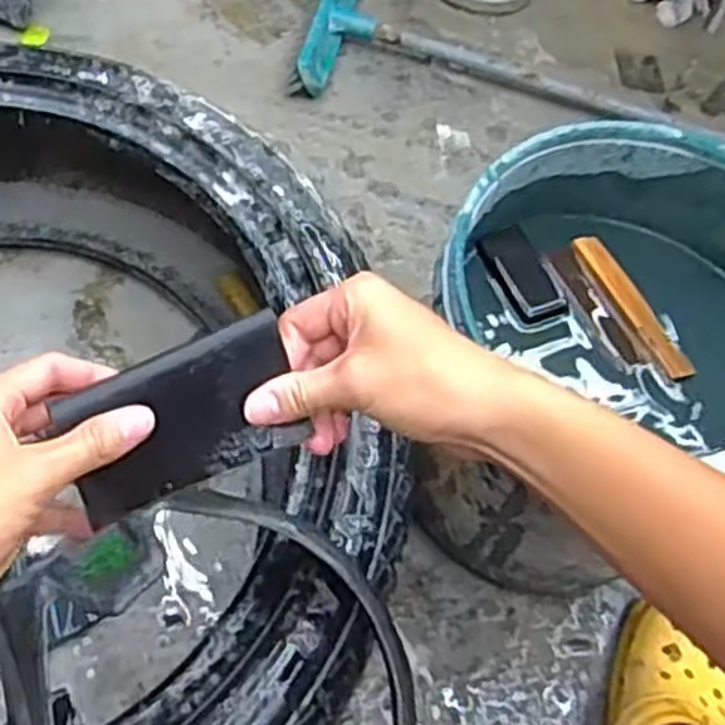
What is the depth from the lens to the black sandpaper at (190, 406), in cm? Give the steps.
Edge pixels: (44, 437), (280, 333)
Physical size parallel to the image plane ≈ 12.0 cm
Size in pixels = √((280 - 44)² + (437 - 333)²) = 258 px
Focal length ≈ 890 px
Depth = focal length · physical size / size in pixels = 890 · 12.0 / 258 = 41.4 cm
